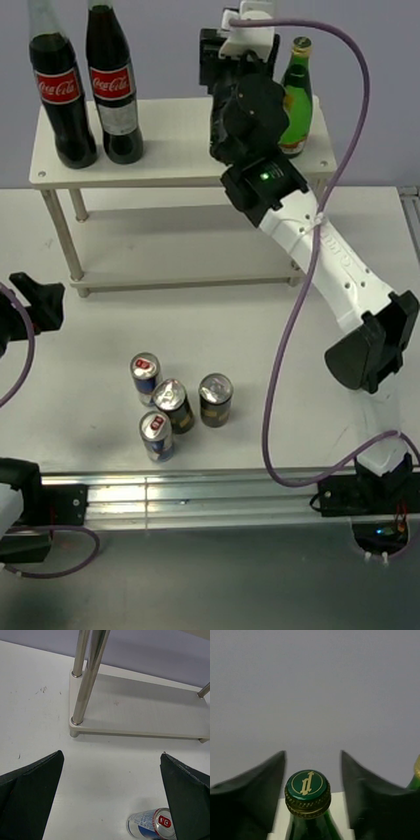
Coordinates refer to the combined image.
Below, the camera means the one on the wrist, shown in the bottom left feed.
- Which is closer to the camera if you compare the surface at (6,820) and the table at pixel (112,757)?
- the surface at (6,820)
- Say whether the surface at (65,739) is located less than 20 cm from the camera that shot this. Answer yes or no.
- no
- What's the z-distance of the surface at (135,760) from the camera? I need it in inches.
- 19.3 in
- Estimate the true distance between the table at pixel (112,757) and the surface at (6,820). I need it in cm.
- 40.3 cm
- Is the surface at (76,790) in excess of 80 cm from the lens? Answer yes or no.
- no
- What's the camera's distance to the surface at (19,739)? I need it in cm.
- 43.1 cm
